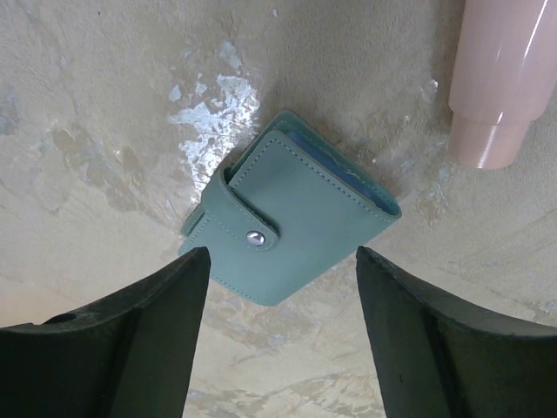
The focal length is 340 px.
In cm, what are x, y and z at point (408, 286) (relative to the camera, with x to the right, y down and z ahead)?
(3.6, 2.1, 10.1)

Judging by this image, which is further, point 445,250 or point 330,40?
point 445,250

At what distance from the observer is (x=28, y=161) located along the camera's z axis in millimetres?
195

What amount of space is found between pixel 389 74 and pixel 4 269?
31.5cm

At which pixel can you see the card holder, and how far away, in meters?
(291, 228), 0.169 meters

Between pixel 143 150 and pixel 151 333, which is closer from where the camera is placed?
pixel 151 333

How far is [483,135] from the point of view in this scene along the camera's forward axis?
12.0 cm

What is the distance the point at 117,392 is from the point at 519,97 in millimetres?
136

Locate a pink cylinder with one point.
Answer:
(496,78)

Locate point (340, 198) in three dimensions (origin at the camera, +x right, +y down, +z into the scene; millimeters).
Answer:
(25, -7, 154)

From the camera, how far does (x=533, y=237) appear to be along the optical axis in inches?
6.93

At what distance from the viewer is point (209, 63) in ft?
0.475

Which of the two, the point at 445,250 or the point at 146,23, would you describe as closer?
the point at 146,23

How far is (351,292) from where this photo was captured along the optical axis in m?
0.224

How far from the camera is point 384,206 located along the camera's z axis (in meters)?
0.159

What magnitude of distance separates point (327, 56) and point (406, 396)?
121 mm

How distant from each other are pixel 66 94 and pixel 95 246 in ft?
0.356

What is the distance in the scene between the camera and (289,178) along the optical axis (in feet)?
0.497

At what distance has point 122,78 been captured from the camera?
0.508 feet
